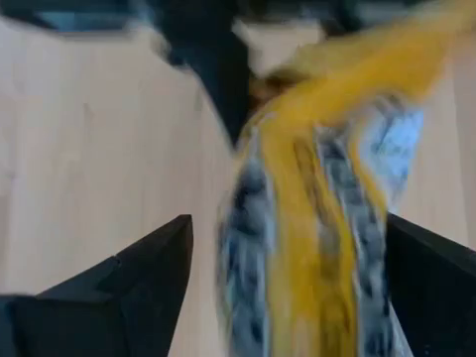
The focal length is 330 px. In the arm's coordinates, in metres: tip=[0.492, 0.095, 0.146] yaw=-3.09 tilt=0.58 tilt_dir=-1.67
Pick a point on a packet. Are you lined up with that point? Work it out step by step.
Packet: pixel (317, 218)
Going straight down, the gripper lands at: (245, 242)
Gap right in the image ≈ 0.004 m
Gap up in the image ≈ 0.003 m
Image right, in the arm's axes = (cos(yaw), sin(yaw)) = (cos(-3.09), sin(-3.09)) = (-0.999, -0.052)
Image up, in the arm's axes = (-sin(yaw), cos(yaw)) = (0.052, -0.999)
Move = gap right × image right + gap up × image up = 0.004 × (-0.999, -0.052) + 0.003 × (0.052, -0.999) = (-0.004, -0.003) m
Goal = tip + move = (0.492, 0.095) + (-0.004, -0.003) = (0.488, 0.092) m
Length of the move = √((-0.004)² + (-0.003)²) = 0.005 m
Lined up (within 0.02 m)? 0.005 < 0.02, so yes
